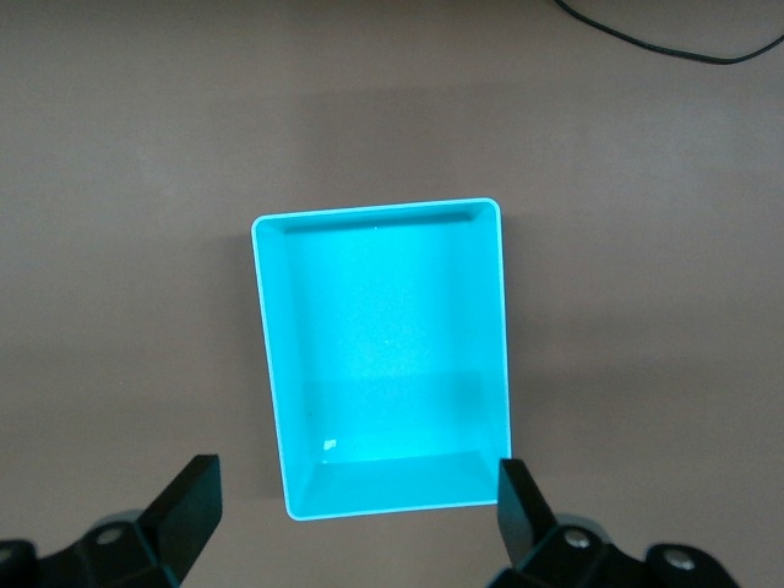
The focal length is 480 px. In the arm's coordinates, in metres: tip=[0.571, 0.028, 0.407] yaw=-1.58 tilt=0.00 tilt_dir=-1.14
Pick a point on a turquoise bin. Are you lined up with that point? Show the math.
Turquoise bin: at (382, 297)
Spot straight below the gripper: (381, 307)
Gap right in the image ≈ 0.002 m
Gap up in the image ≈ 0.012 m
Image right, in the arm's axes = (cos(yaw), sin(yaw)) = (cos(-1.58), sin(-1.58)) = (-0.009, -1.000)
Image up, in the arm's axes = (-sin(yaw), cos(yaw)) = (1.000, -0.009)
Move = gap right × image right + gap up × image up = 0.002 × (-0.009, -1.000) + 0.012 × (1.000, -0.009) = (0.012, -0.002) m
New position = tip + move = (0.571, 0.028) + (0.012, -0.002) = (0.583, 0.026) m
Length of the move = √(0.012² + (-0.002)²) = 0.012 m
Lined up (within 0.02 m)? 0.012 < 0.02, so yes
